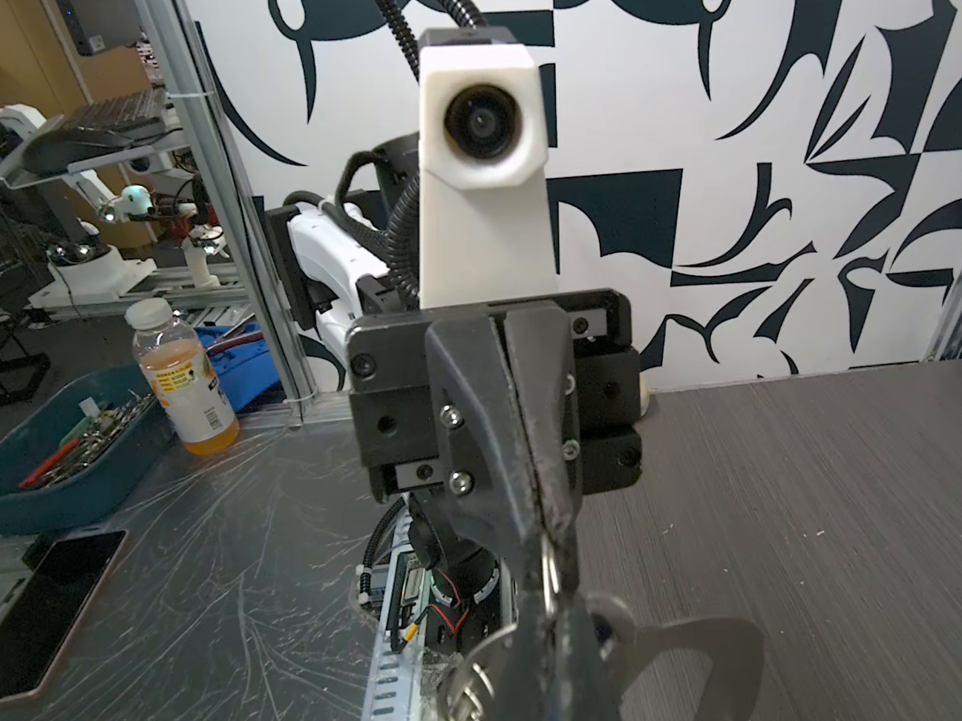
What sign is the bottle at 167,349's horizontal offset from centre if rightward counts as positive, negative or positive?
Negative.
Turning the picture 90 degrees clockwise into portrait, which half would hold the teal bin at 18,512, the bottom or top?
Top.
